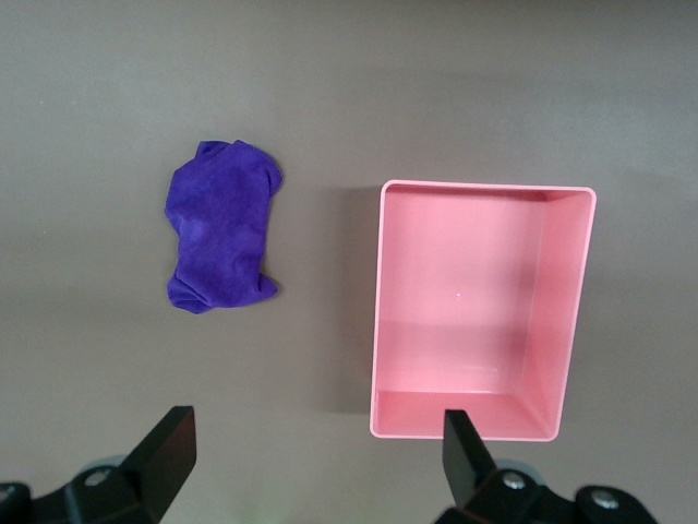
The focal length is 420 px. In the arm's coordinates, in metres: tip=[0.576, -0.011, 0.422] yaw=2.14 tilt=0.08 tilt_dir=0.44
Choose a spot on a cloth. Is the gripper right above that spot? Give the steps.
Cloth: pixel (220, 241)
Going straight down, the gripper lands at: (343, 247)
Offset right in the picture ≈ -0.161 m
Offset up in the picture ≈ 0.013 m
Picture right, in the arm's axes = (cos(yaw), sin(yaw)) = (cos(2.14), sin(2.14)) = (-0.539, 0.842)
Picture up, in the arm's axes = (-sin(yaw), cos(yaw)) = (-0.842, -0.539)
Move = offset right × picture right + offset up × picture up = -0.161 × (-0.539, 0.842) + 0.013 × (-0.842, -0.539) = (0.076, -0.143) m
Goal = tip + move = (0.576, -0.011) + (0.076, -0.143) = (0.652, -0.154) m
Length of the move = √(0.076² + (-0.143)²) = 0.162 m
Lined up (within 0.02 m)? 0.162 ≥ 0.02, so no
